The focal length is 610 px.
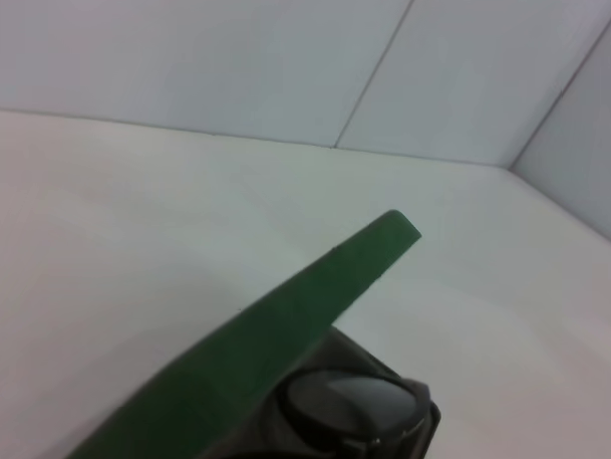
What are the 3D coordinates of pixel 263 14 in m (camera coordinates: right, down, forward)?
(-0.027, -0.138, 0.394)

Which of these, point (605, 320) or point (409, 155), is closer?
point (605, 320)

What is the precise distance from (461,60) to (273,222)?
1.019 ft

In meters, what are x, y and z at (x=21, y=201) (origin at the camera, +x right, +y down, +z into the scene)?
(-0.124, -0.012, 0.268)

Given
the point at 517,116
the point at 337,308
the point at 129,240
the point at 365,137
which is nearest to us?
the point at 337,308

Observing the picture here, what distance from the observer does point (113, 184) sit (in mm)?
315

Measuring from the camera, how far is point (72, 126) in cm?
34.6

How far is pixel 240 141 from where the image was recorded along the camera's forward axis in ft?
1.459

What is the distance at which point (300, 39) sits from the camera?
428 millimetres

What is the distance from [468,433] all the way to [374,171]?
29.7 centimetres

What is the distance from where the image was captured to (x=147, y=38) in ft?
1.157

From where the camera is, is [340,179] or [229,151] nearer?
[229,151]

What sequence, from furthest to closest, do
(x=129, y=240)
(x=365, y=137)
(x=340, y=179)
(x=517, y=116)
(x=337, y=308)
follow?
(x=517, y=116), (x=365, y=137), (x=340, y=179), (x=129, y=240), (x=337, y=308)

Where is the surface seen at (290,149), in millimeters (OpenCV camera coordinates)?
(-12, -63, 482)

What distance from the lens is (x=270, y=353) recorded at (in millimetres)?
131

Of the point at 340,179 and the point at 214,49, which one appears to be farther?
the point at 340,179

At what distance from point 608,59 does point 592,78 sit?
0.027m

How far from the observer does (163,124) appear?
399 mm

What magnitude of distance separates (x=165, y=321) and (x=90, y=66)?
0.561 feet

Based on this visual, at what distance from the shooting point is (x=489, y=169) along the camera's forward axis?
2.515 feet

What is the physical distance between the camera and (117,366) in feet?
0.708

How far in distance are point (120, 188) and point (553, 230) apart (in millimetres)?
505

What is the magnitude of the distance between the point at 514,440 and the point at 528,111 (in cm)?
54.2
